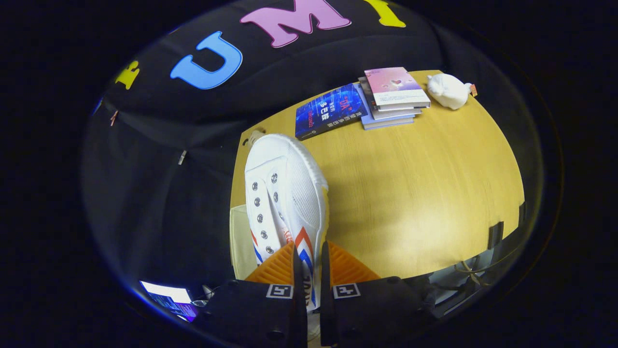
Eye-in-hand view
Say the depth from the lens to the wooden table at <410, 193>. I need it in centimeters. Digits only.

34

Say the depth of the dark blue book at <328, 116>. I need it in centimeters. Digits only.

48

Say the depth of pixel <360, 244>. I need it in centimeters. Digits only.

36

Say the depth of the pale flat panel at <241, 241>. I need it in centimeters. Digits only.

37

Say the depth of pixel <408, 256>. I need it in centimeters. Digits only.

29

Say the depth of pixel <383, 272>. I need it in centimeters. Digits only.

30

